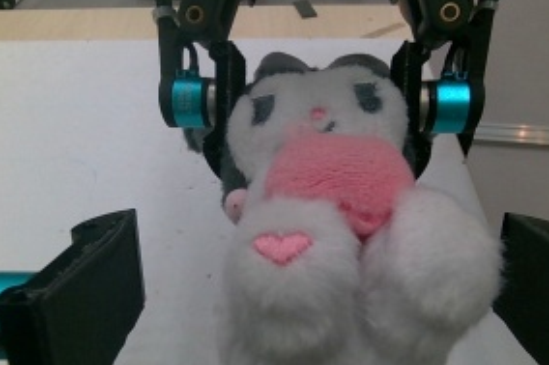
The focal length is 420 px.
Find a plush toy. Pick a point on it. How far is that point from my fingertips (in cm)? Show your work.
Where the fingertips would meet: pixel (310, 238), depth ≈ 11.4 cm
Plush toy: pixel (360, 273), depth ≈ 6.2 cm
Ahead = object depth - fingertip depth = 6.2 - 11.4 = -5.2 cm
Right of the fingertips ≈ 0.3 cm
Down from the fingertips ≈ 0.2 cm
Distance = √(ahead² + right² + down²) = √((-5.2)² + 0.3² + 0.2²) = 5.2 cm
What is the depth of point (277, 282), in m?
0.06
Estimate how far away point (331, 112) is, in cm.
8.9
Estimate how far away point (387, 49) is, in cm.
46.1
